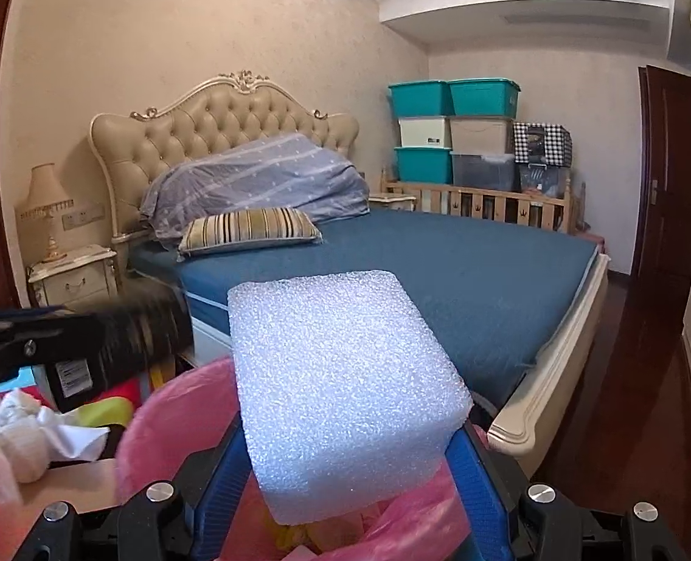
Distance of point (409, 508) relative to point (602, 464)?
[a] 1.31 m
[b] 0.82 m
[a] 1.31 m
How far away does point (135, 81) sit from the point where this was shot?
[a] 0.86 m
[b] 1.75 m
[b] 1.75 m
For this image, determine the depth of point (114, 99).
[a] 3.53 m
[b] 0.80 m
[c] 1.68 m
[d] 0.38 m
[c] 1.68 m
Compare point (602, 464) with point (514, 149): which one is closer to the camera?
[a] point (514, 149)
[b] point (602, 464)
[b] point (602, 464)
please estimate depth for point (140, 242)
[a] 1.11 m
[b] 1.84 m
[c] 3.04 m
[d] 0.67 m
[b] 1.84 m
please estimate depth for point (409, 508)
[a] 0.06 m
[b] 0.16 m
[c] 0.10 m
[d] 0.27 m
[b] 0.16 m
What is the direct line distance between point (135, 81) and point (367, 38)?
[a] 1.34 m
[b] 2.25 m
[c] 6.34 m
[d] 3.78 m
[b] 2.25 m
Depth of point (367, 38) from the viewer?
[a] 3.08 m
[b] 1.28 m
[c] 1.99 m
[a] 3.08 m
